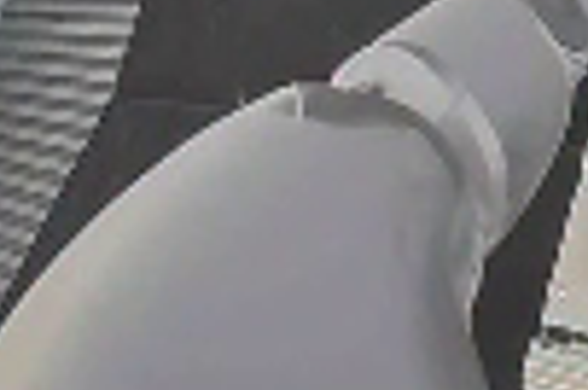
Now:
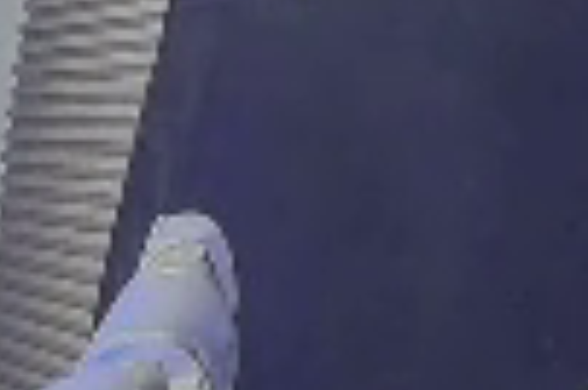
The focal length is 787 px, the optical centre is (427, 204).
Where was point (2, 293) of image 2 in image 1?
out of view
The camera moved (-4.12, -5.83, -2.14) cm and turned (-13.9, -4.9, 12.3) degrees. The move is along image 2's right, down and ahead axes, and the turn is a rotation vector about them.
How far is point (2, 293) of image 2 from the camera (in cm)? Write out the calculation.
Same point in image 1: out of view, so can't triangulate
Depth ≈ 132.3 cm
